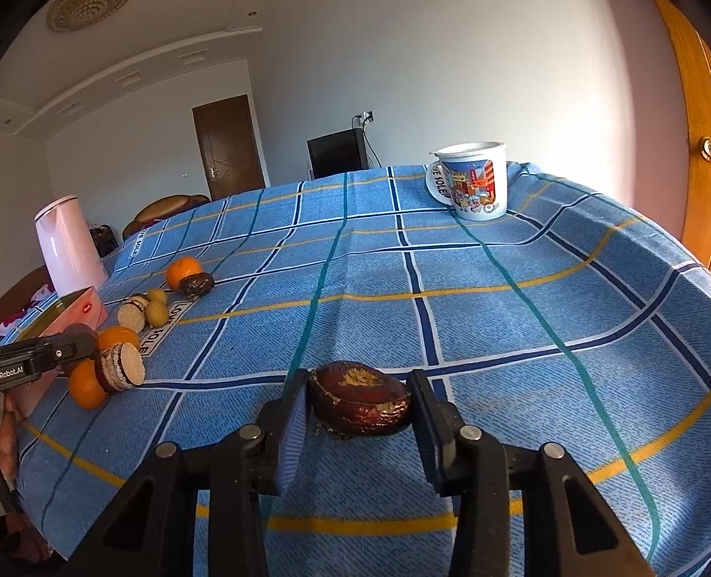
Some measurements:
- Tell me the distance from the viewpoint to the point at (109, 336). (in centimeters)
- Looks like 17.4 centimeters.
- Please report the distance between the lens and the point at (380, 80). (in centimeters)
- Close to 134.3 centimeters.
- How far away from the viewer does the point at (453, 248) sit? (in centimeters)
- Maybe 26.9 centimeters.
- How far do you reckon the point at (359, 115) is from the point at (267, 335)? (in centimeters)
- The distance is about 183.2 centimeters.
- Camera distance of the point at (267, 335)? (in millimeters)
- Somewhere near 191 millimeters.
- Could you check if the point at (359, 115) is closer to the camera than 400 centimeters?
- Yes.
